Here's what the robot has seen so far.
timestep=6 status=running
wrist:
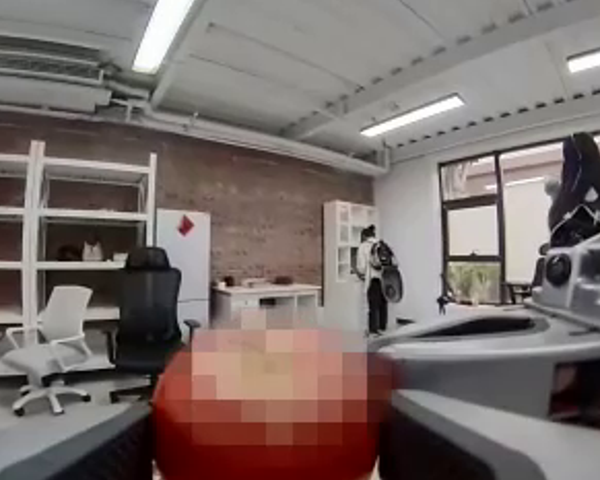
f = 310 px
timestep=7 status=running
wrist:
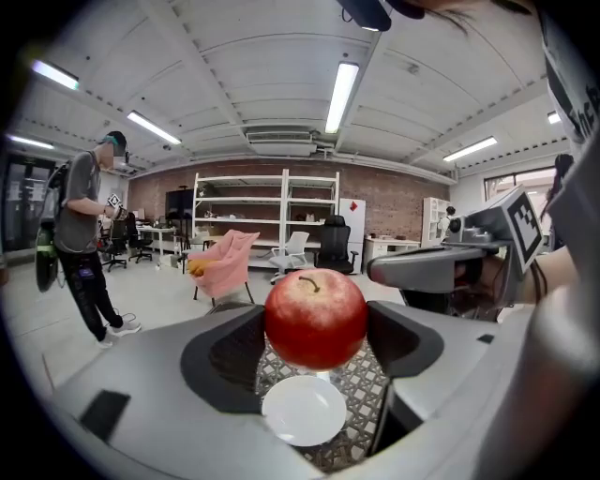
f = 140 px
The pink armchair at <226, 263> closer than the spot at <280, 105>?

yep

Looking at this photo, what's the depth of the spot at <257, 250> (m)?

2.90 m

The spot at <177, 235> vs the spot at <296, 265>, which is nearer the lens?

the spot at <296, 265>

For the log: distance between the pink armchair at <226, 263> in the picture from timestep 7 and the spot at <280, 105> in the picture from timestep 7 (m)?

2.21 m

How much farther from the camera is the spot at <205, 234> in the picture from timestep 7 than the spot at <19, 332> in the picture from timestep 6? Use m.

0.65 m

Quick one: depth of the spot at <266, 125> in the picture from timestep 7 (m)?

2.01 m

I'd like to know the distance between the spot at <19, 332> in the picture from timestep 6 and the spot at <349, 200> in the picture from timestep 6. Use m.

4.16 m

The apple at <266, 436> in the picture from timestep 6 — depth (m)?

0.08 m

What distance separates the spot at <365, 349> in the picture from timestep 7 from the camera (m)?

0.31 m

